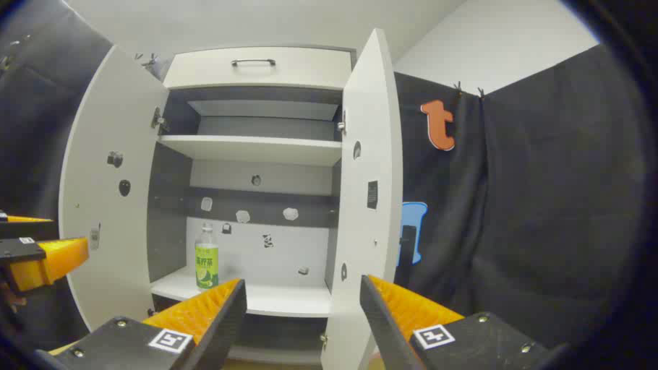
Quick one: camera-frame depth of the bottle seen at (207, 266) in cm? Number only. 49.8
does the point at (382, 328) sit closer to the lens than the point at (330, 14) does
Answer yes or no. Yes.
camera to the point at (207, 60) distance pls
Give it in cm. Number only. 47.7
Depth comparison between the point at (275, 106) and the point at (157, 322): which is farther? point at (275, 106)
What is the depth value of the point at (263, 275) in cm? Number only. 72.5
